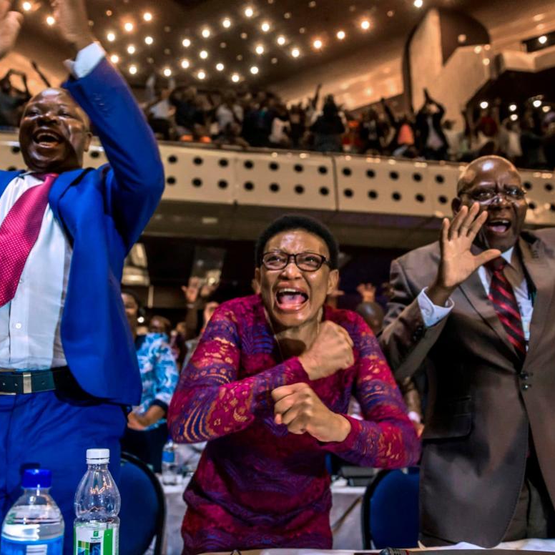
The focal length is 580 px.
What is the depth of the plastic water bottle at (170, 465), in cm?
328.8
